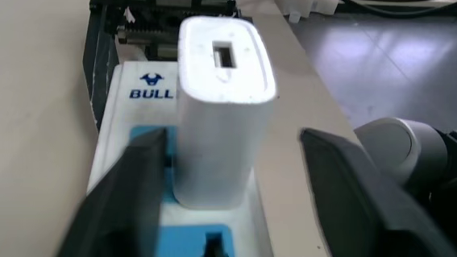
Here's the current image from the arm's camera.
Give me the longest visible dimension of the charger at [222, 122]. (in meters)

~0.063 meters

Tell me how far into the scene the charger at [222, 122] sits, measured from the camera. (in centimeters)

~8.2 centimeters

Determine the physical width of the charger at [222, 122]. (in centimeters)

~2.4 centimeters

